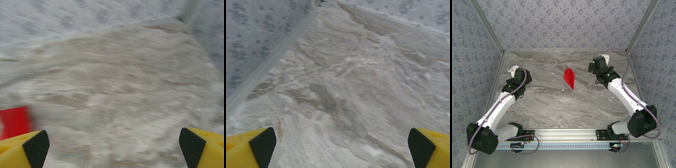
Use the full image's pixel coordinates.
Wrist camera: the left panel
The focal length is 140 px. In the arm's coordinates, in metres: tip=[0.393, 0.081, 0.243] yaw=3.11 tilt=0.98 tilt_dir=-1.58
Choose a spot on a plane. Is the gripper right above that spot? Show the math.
Plane: pixel (14, 121)
Going straight down, the gripper lands at: (116, 155)
Error right in the picture ≈ -0.221 m
Error up in the picture ≈ 0.066 m
Picture right, in the arm's axes = (cos(yaw), sin(yaw)) = (cos(3.11), sin(3.11)) = (-1.000, 0.032)
Picture up, in the arm's axes = (-sin(yaw), cos(yaw)) = (-0.032, -1.000)
Move = error right · picture right + error up · picture up = -0.221 · (-1.000, 0.032) + 0.066 · (-0.032, -1.000) = (0.219, -0.073) m
Goal = tip + move = (0.393, 0.081) + (0.219, -0.073) = (0.612, 0.008) m
Distance to move = √(0.219² + (-0.073)²) = 0.231 m
Lined up (within 0.02 m)? 0.231 ≥ 0.02, so no
